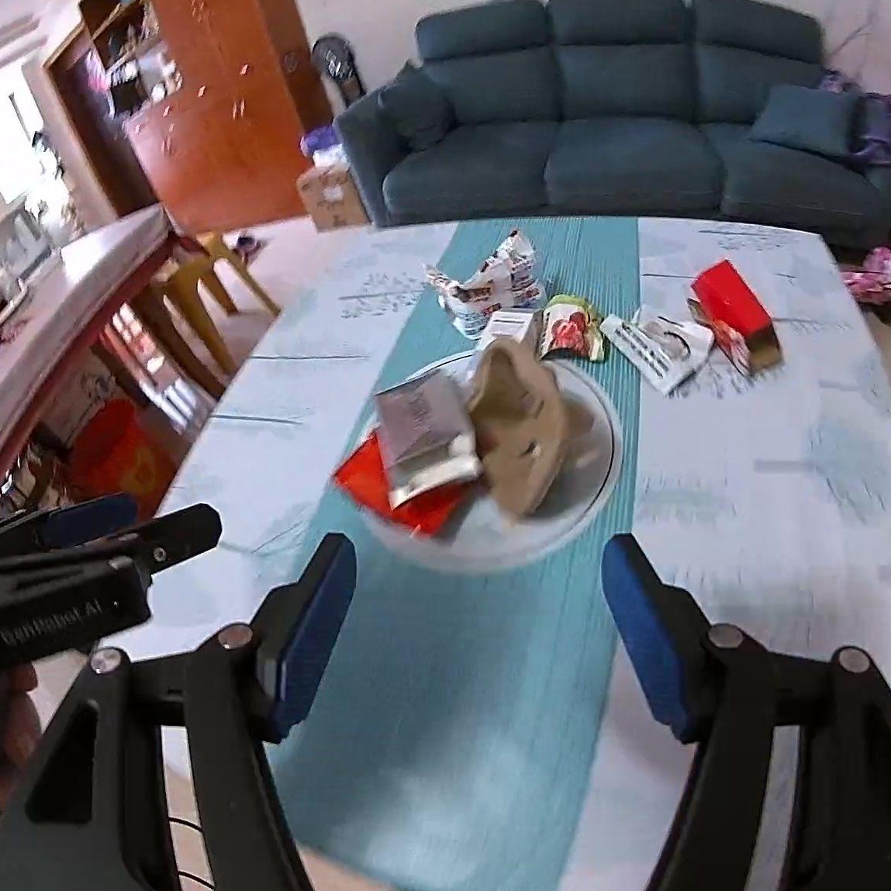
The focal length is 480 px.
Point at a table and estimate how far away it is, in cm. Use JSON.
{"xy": [787, 442], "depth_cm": 29.6}
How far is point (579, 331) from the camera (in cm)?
37.9
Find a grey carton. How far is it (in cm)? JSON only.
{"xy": [422, 423], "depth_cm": 32.8}
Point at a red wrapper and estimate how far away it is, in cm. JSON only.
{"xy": [424, 511], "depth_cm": 30.6}
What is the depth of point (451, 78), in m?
1.616
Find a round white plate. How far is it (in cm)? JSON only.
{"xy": [596, 461], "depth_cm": 32.3}
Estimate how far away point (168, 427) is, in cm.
148.2
